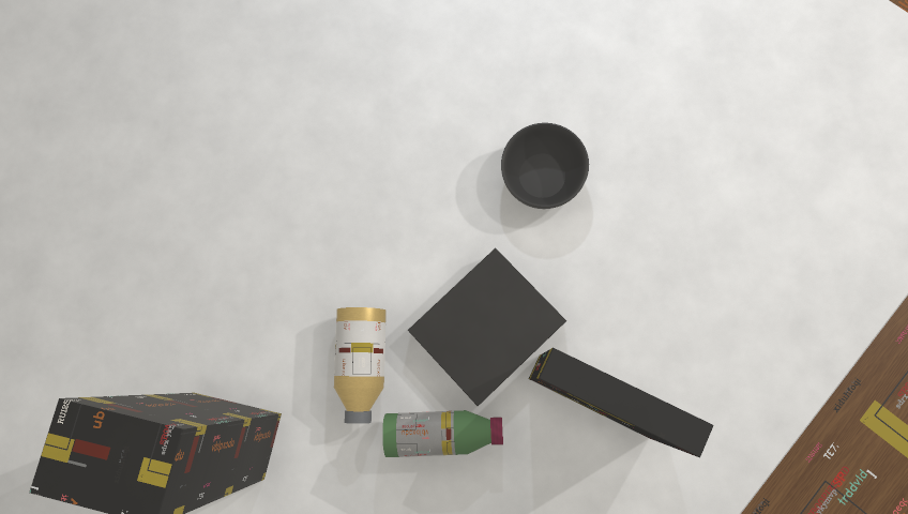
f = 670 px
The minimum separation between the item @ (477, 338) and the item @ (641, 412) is 0.7 cm.
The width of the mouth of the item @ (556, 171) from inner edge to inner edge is 9.8 cm.
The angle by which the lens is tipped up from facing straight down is 11°.
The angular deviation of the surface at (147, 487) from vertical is 90°.
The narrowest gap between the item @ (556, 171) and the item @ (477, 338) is 6.1 cm.
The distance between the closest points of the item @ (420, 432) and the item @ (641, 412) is 5.3 cm.
